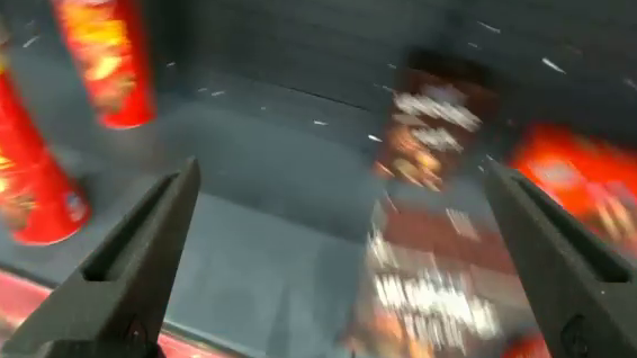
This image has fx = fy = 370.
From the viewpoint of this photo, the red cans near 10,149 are 270 mm away.
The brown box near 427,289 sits 235 mm from the camera.
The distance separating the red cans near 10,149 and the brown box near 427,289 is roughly 314 mm.
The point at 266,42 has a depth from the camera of 457 mm.
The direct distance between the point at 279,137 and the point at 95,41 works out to 228 mm.
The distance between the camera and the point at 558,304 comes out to 84 mm.
